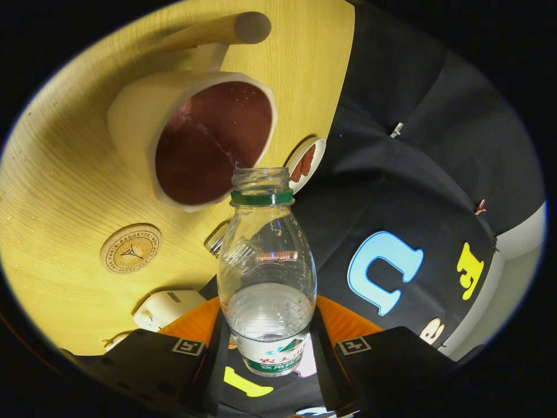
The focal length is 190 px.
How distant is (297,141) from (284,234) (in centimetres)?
43.3

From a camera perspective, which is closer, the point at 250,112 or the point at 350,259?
the point at 250,112

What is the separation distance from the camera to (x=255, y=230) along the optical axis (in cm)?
8.8

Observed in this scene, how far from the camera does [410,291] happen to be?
53.4 cm

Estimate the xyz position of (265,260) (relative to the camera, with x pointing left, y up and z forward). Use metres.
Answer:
(0.006, -0.028, 0.086)

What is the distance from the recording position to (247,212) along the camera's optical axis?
0.089 m

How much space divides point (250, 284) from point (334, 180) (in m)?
0.742

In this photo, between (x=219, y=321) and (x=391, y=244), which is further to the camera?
(x=391, y=244)

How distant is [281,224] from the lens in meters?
0.090

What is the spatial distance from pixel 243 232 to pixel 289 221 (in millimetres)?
23

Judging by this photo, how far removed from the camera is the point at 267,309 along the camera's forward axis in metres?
0.086

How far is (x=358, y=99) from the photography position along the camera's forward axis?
732 millimetres

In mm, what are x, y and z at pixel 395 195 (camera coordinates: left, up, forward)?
(-521, 75, 727)

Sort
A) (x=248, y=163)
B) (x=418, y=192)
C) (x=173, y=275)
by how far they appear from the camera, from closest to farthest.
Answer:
(x=248, y=163), (x=173, y=275), (x=418, y=192)

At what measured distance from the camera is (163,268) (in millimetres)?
303

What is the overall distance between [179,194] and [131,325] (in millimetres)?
525

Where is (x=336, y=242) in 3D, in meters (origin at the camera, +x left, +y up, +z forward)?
(-0.201, -0.133, 0.628)

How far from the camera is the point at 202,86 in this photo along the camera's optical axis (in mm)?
50

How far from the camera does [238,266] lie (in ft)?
0.288

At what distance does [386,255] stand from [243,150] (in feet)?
2.228

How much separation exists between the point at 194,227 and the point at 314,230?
0.433m

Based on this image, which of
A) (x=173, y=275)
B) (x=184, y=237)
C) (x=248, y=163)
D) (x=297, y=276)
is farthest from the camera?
(x=173, y=275)

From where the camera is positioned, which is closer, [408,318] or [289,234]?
[289,234]
